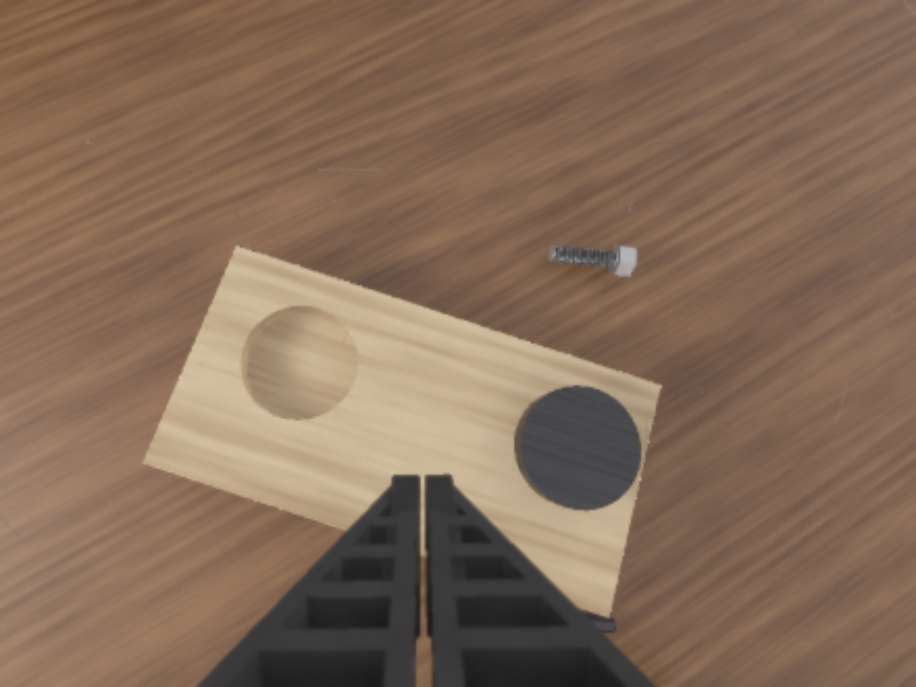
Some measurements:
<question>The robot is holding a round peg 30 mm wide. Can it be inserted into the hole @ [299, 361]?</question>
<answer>yep</answer>
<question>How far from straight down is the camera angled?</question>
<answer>14°</answer>
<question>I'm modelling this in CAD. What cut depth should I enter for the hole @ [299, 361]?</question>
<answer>10 mm</answer>
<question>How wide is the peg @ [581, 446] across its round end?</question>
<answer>44 mm</answer>
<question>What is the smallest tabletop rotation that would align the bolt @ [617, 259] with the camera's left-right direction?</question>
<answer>4°</answer>
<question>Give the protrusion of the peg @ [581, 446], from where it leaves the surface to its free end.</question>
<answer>10 mm</answer>
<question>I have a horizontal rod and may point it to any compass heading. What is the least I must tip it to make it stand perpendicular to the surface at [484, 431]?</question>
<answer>90°</answer>
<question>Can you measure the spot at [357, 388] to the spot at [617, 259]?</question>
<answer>128 mm</answer>
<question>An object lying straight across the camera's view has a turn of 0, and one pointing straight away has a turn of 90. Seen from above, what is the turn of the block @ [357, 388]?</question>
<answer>17°</answer>
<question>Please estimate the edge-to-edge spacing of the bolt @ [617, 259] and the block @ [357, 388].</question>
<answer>45 mm</answer>
